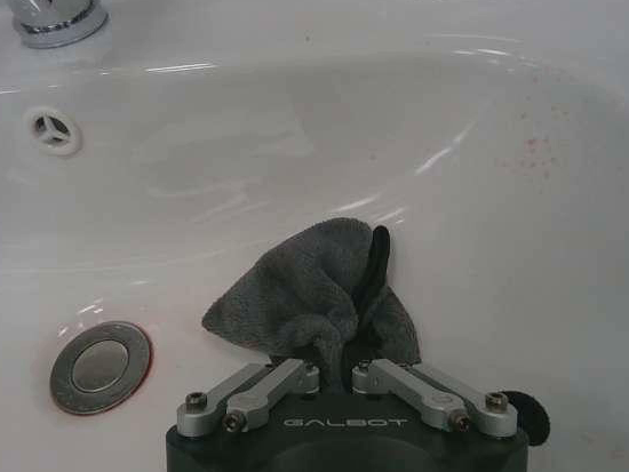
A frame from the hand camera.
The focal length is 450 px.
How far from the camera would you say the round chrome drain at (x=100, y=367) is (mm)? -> 259 millimeters
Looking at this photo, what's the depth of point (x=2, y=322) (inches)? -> 10.6 inches
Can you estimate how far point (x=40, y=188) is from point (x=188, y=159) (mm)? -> 90 millimeters
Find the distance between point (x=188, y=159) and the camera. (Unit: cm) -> 25.7 centimeters
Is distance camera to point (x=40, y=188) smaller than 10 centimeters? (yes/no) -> no
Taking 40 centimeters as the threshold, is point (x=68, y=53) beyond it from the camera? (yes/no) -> no
